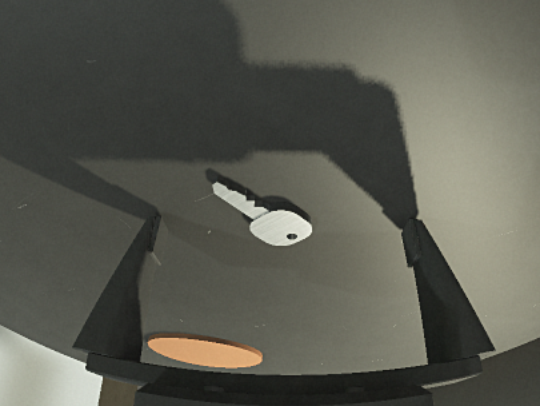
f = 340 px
The camera is separated from the point at (x=2, y=34) by 66 mm.
Of the coaster near (x=204, y=350) and the point at (x=142, y=35), the one with the larger depth is the coaster near (x=204, y=350).
The camera is separated from the key near (x=266, y=215) by 113 mm.
The camera's distance to the point at (x=123, y=50) comes out to 72 mm.
Of the two, the point at (x=415, y=58) and the point at (x=295, y=166), the one nearest the camera is the point at (x=415, y=58).
Going straight from the point at (x=126, y=30) to the key near (x=266, y=215) covers 70 mm.
